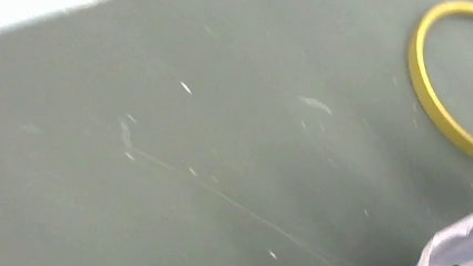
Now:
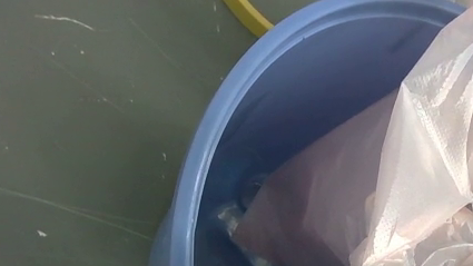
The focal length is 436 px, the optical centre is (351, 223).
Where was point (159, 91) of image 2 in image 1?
[369, 163]
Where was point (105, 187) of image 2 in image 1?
[321, 228]
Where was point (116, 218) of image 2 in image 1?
[325, 255]
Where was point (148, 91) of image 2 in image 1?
[362, 162]
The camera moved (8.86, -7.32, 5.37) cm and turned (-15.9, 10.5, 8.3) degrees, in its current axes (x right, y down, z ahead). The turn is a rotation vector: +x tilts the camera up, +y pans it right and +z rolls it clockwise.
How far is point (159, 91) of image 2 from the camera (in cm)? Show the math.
In image 1: (369, 163)
Lens distortion: small
Corrected for the turn = (369, 163) rotated by (15.9, -10.5, -8.3) degrees = (267, 34)
Shift in x = 267 − 159 = 108 px
Pixels from centre = 267 − 351 = -84 px
Depth = (focal length × move right − pixels from centre × move ahead) ÷ shift = (436 × 8.86 − (-84) × 5.37) ÷ 108 = (3862.96 − (-451.08)) ÷ 108 = 4314.04 ÷ 108 = 39.9 cm
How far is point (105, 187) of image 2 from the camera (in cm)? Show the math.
In image 1: (321, 228)
Lens distortion: small
Corrected for the turn = (321, 228) rotated by (15.9, -10.5, -8.3) degrees = (228, 113)
Shift in x = 228 − 105 = 123 px
Pixels from centre = 228 − 351 = -123 px
Depth = (focal length × move right − pixels from centre × move ahead) ÷ shift = (436 × 8.86 − (-123) × 5.37) ÷ 123 = (3862.96 − (-660.51)) ÷ 123 = 4523.47 ÷ 123 = 36.8 cm
